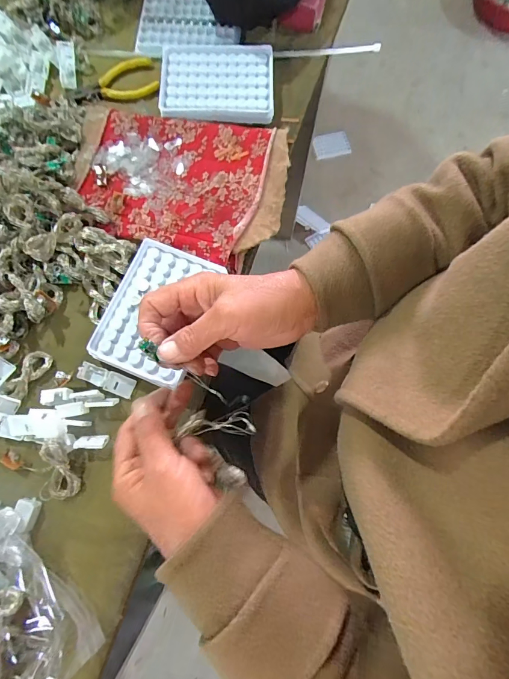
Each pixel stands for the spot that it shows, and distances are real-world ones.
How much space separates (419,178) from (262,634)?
1.38 metres

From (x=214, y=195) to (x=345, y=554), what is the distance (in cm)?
38.2

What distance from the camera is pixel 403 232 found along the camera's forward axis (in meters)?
0.26

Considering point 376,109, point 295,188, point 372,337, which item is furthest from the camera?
point 376,109

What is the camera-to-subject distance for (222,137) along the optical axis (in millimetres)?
410

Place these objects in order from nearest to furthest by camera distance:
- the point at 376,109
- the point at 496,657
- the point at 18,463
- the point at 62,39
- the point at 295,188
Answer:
the point at 496,657 < the point at 18,463 < the point at 62,39 < the point at 295,188 < the point at 376,109

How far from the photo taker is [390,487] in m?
0.21

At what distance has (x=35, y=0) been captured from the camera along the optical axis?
44.8cm

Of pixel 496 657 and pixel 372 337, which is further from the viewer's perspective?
pixel 372 337

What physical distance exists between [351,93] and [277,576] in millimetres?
1439

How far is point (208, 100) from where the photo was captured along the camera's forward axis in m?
0.42

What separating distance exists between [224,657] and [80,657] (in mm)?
120

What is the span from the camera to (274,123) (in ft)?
1.38

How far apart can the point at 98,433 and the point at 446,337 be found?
0.31 m

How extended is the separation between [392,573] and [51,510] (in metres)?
0.30

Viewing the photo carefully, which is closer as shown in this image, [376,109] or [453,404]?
[453,404]

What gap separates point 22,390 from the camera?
1.154 feet

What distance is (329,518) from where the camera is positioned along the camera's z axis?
0.35 m

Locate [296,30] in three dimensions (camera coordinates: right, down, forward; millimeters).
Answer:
(52, -385, 457)

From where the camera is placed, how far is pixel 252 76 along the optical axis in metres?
0.42

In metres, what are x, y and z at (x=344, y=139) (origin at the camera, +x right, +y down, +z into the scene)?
(0.308, -0.685, 1.255)

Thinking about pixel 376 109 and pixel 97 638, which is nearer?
pixel 97 638

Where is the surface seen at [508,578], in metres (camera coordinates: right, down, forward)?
(0.106, 0.100, 0.153)
